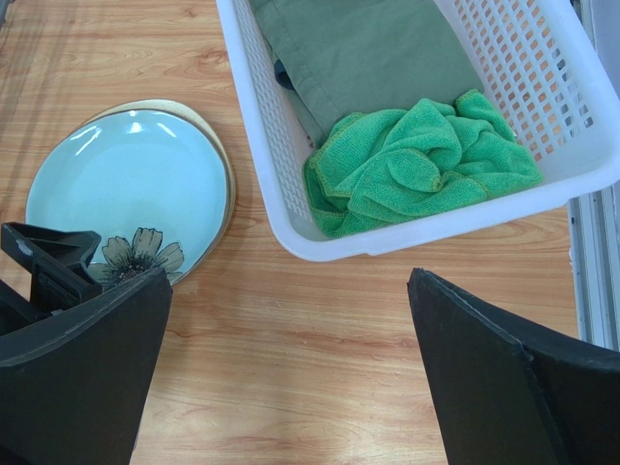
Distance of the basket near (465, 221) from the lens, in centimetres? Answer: 29.0 cm.
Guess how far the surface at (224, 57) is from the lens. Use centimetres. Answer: 46.2 cm.
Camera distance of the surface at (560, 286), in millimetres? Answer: 379 mm.
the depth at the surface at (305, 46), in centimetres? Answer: 40.0 cm.
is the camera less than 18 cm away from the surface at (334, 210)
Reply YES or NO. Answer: NO.
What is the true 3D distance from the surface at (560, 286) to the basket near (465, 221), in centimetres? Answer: 15.6 cm.
